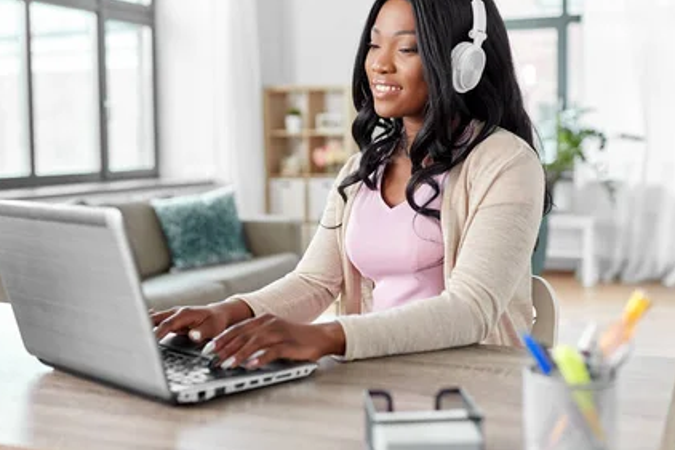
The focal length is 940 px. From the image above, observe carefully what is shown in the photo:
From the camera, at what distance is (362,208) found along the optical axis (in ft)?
5.22

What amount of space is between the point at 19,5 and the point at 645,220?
159 inches

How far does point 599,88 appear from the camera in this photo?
613 cm

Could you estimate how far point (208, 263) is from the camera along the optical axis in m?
4.58

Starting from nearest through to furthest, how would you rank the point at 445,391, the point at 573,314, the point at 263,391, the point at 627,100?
the point at 445,391 → the point at 263,391 → the point at 573,314 → the point at 627,100

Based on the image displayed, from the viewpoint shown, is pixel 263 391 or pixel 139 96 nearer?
pixel 263 391

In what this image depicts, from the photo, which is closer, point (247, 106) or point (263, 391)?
point (263, 391)

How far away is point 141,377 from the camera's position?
103 cm

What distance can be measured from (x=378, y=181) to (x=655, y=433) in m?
0.79

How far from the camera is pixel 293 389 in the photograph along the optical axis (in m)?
1.08

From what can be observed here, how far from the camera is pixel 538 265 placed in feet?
18.5

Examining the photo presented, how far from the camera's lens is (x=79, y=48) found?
5.56 meters

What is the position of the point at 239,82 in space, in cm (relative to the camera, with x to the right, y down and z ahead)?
(-66, -96, 631)

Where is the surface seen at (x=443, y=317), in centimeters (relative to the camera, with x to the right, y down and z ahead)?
(14, 12, 125)

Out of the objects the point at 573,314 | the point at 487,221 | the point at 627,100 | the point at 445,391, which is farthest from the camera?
the point at 627,100

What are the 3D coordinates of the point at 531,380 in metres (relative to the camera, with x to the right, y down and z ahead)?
(0.16, 0.13, 0.78)

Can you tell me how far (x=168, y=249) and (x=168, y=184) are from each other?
51.5 inches

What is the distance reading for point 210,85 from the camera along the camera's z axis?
6.23 m

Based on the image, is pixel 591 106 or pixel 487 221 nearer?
pixel 487 221

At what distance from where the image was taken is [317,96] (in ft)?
22.3

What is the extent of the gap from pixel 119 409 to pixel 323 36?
614 cm

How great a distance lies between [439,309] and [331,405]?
11.5 inches

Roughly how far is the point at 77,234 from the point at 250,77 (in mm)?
5561
